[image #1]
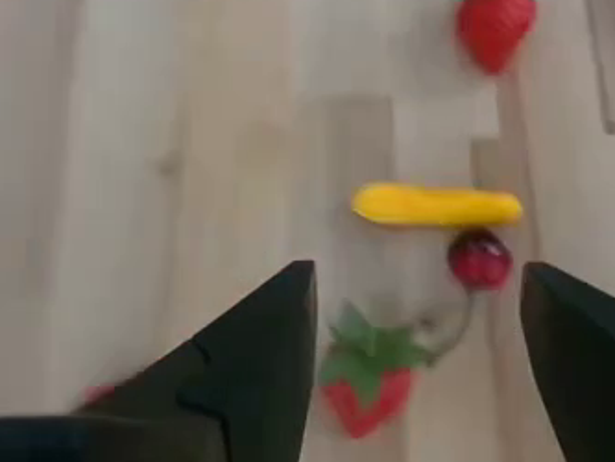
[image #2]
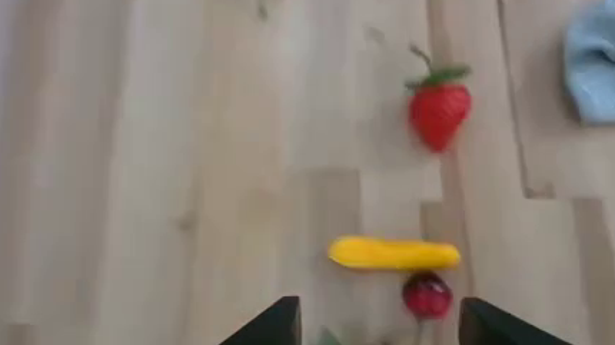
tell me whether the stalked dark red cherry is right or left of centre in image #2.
right
